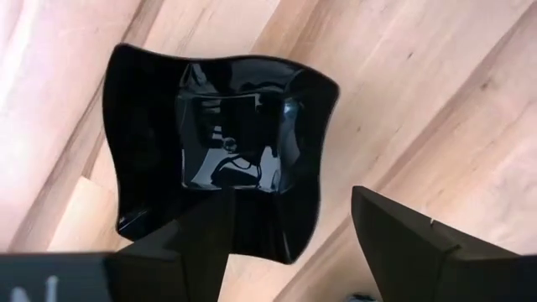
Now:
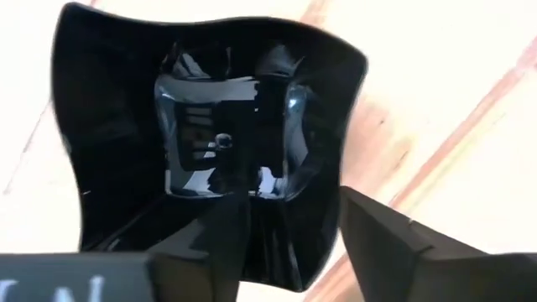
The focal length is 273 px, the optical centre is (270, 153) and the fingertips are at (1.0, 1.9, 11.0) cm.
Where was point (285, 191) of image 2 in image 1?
[279, 185]
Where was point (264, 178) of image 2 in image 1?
[263, 174]
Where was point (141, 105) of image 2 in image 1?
[165, 113]
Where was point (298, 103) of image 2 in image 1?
[291, 110]
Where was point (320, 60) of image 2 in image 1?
[307, 83]
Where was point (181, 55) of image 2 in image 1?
[198, 78]
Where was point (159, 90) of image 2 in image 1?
[178, 102]
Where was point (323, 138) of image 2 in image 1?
[310, 144]
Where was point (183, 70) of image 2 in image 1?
[197, 87]
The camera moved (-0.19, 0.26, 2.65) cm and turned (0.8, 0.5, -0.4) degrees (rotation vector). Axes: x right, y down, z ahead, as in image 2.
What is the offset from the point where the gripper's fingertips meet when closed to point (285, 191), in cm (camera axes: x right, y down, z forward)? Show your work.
Match in image 1: (279, 185)
Lens distortion: small
Without the rotation = (279, 185) rotated by (-0.8, -0.5, 0.4) degrees = (276, 189)
Shift in x = 276 - 285 = -9 px, too small to triangulate
Depth: about 11.4 cm
Right of the camera = (x - centre x) * depth / focal length = (285 - 270) * 11.4 / 273 = 0.6 cm
Down from the camera = (y - centre y) * depth / focal length = (191 - 153) * 11.4 / 273 = 1.6 cm
Offset = (right, down, depth) - fingertips = (0.6, 1.6, 11.4) - (1.0, 1.9, 11.0) = (-0.4, -0.3, 0.4) cm
Would closing now pinch that exact spot? maybe
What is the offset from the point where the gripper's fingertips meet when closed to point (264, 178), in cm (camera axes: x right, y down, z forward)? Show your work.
Match in image 1: (263, 174)
Lens distortion: small
Without the rotation = (263, 174) rotated by (-0.8, -0.5, 0.4) degrees = (260, 178)
Shift in x = 260 - 264 = -4 px, too small to triangulate
Depth: about 11.3 cm
Right of the camera = (x - centre x) * depth / focal length = (264 - 270) * 11.3 / 273 = -0.2 cm
Down from the camera = (y - centre y) * depth / focal length = (178 - 153) * 11.3 / 273 = 1.0 cm
Offset = (right, down, depth) - fingertips = (-0.2, 1.0, 11.3) - (1.0, 1.9, 11.0) = (-1.2, -0.9, 0.3) cm
Would closing now pinch that exact spot? maybe
